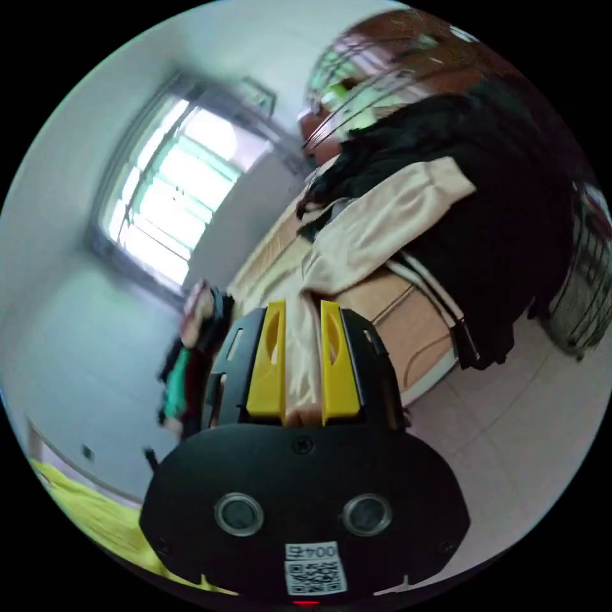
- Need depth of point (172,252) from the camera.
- 2061mm
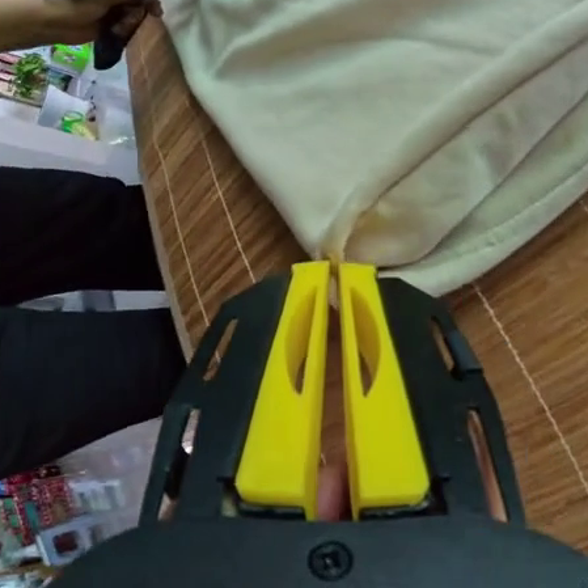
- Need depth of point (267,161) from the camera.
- 241mm
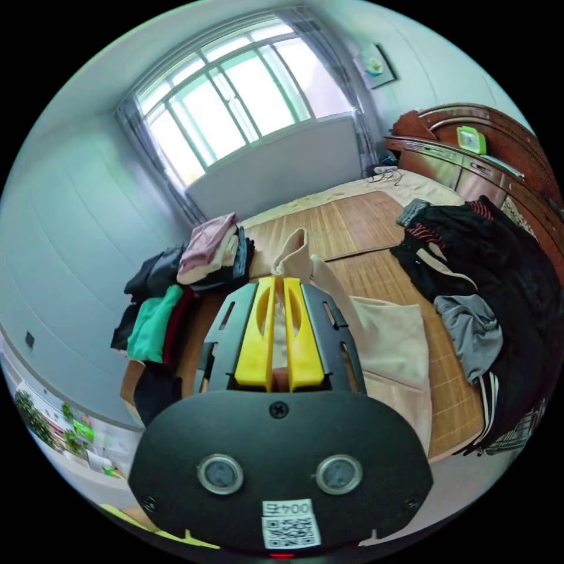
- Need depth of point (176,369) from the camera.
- 592mm
